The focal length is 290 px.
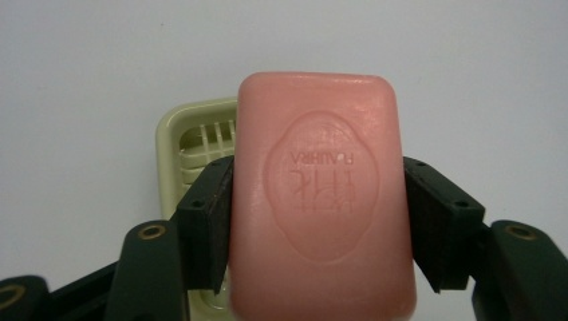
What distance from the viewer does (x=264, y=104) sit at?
78 mm

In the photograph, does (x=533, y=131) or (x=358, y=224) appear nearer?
(x=358, y=224)

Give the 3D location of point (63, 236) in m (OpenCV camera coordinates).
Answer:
(-0.125, 0.043, 0.163)

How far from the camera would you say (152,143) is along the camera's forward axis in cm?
19.1

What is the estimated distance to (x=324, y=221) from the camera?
71 mm

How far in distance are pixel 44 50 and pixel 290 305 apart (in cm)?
25.7

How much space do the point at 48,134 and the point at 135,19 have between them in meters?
0.112

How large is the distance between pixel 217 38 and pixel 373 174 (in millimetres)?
203

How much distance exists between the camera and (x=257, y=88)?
0.080 meters

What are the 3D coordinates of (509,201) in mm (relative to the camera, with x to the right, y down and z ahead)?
(154, 28, 197)

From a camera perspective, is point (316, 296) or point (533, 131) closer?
point (316, 296)

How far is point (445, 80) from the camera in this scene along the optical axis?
0.776ft

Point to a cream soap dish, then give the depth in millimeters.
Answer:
(193, 146), 176 millimeters

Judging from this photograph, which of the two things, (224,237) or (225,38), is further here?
(225,38)

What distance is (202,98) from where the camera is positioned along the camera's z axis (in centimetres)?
20.9

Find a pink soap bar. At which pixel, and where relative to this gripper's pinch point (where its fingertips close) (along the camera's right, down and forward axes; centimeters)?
[320,201], offset (-0.1, 0.3, -4.2)

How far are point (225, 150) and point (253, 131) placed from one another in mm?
104

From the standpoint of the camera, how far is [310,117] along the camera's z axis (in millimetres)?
77

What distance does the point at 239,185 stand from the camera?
7.5 cm
